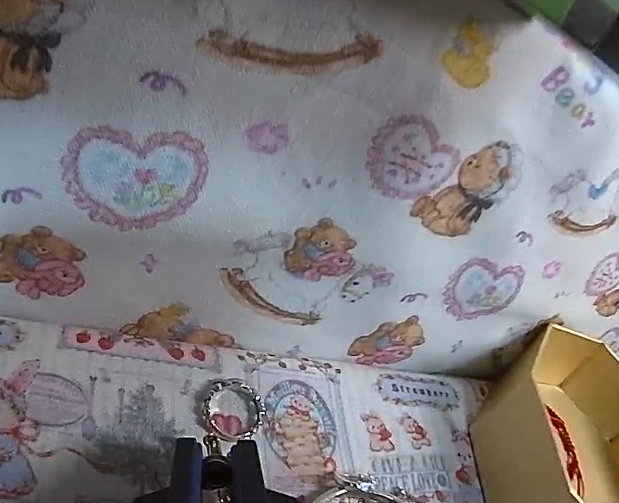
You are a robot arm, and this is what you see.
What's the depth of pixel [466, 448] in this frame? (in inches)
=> 7.3
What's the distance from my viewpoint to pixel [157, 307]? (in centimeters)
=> 15.2
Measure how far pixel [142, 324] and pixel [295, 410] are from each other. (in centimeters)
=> 6.1
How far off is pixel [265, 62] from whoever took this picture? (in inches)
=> 4.2
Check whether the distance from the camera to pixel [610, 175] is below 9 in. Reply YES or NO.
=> YES.
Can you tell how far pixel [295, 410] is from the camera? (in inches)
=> 6.4
